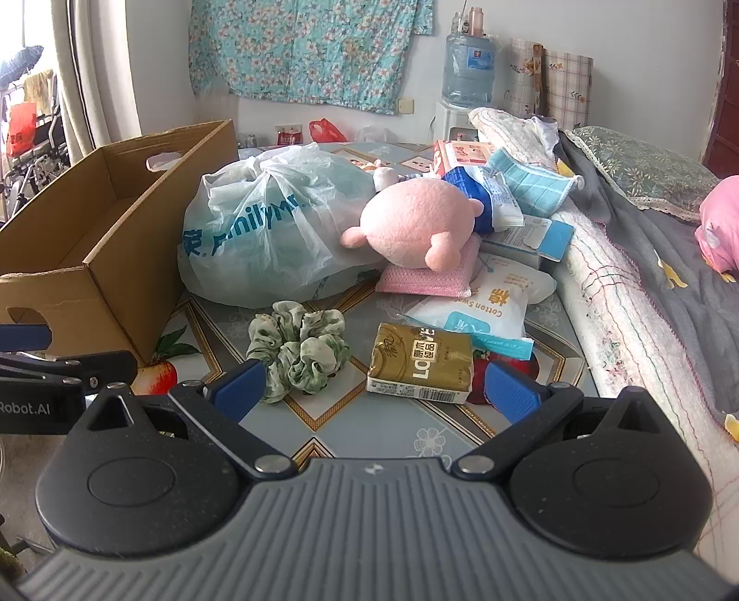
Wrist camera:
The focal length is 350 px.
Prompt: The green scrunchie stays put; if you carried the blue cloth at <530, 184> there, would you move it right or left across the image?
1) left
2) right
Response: 1

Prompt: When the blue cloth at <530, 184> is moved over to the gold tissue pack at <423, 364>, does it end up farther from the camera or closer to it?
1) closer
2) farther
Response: 1

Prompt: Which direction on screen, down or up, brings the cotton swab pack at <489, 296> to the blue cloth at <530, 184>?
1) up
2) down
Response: 1

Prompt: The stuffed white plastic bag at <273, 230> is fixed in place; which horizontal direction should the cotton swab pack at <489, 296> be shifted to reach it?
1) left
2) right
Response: 1

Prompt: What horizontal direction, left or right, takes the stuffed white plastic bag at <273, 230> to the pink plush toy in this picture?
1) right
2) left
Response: 1

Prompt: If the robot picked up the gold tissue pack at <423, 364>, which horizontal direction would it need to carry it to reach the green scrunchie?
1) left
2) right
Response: 1

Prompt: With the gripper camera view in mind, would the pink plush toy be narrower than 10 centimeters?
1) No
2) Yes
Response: 2

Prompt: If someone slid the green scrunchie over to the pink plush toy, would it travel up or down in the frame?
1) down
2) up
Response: 2

